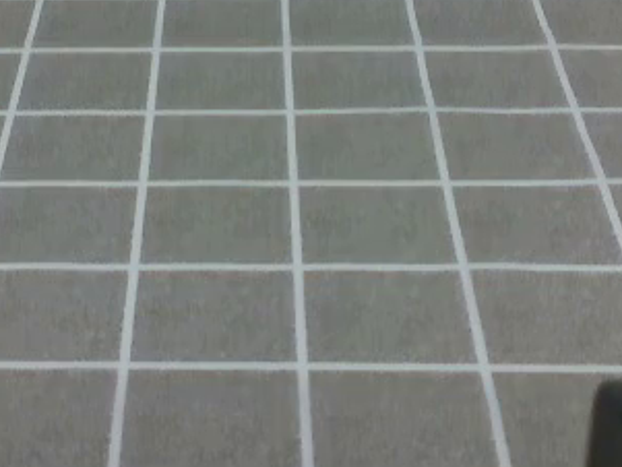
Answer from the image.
The depth offset of the point at 9,94 relative to the point at 9,313 is 7.5 cm.
The camera depth at the point at 561,110 is 43.0 cm.
distance from the point at 9,313 to the point at 561,110 is roughly 19.9 cm
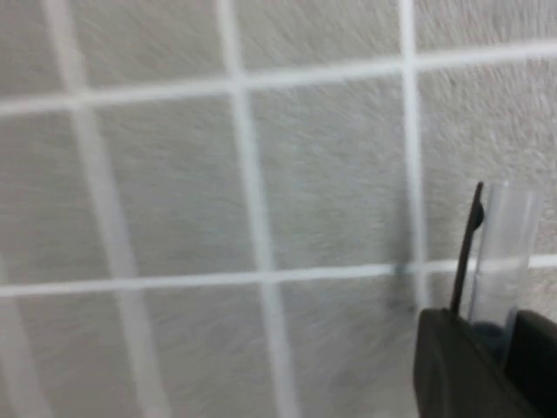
The camera depth at the point at 220,320 is 12.9 cm.
distance from the point at 328,397 to the point at 421,109 is roughly 7.1 cm
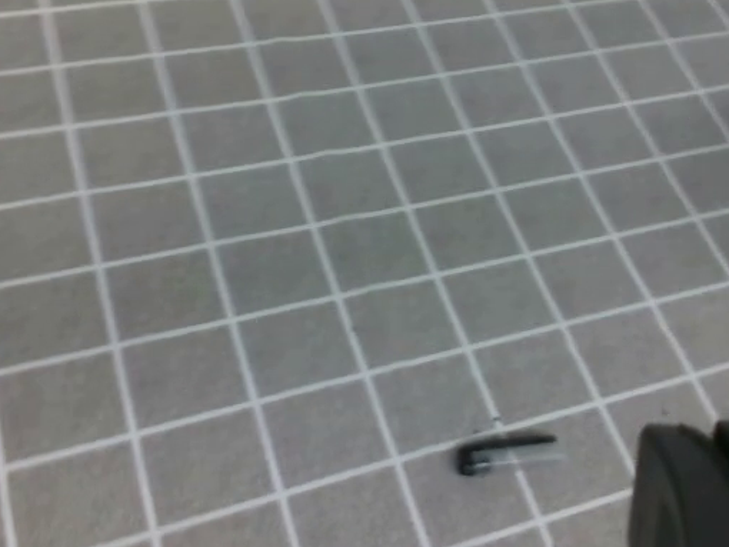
The camera depth at the point at 56,393 is 30.7 cm.
distance from the point at 283,224 to the point at 668,99 is roughly 22.0 cm
